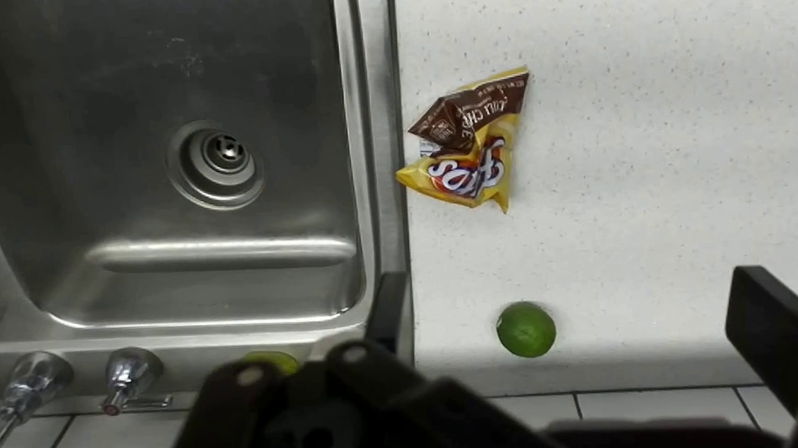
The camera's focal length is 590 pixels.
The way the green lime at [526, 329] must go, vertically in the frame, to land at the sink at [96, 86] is up.
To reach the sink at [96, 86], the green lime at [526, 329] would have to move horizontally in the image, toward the left.
